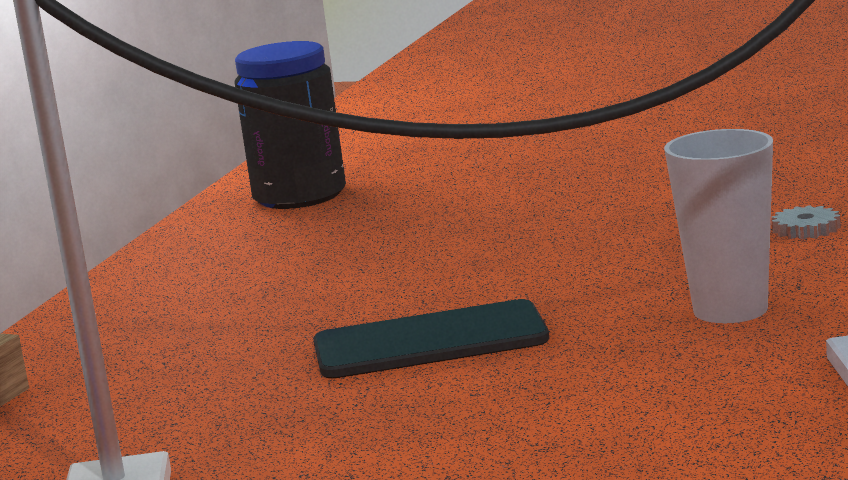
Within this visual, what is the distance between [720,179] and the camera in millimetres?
1160

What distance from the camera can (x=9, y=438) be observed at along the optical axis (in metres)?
1.159

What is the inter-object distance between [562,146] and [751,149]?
1.435ft

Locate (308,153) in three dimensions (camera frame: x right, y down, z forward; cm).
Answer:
(-9.3, -7.0, 153.6)

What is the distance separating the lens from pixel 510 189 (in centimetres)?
153.1

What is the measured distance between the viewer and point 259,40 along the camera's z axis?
2362 mm

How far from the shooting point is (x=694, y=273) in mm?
1198

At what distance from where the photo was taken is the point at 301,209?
154.8 centimetres

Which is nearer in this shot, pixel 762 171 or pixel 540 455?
pixel 540 455

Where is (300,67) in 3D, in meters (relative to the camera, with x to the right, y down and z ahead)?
(-0.099, -0.138, 1.519)

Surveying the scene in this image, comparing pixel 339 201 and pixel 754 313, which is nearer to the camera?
pixel 754 313

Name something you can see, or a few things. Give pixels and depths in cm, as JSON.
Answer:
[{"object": "phone", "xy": [429, 338], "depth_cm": 121.2}, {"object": "gear", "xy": [806, 222], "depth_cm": 133.8}]

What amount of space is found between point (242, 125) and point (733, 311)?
0.514 metres

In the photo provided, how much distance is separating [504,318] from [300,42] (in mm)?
428

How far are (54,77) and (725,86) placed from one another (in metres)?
0.670

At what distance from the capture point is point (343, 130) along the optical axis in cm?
177.6

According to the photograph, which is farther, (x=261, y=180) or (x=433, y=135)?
(x=261, y=180)

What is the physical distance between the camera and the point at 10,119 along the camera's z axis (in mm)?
1841
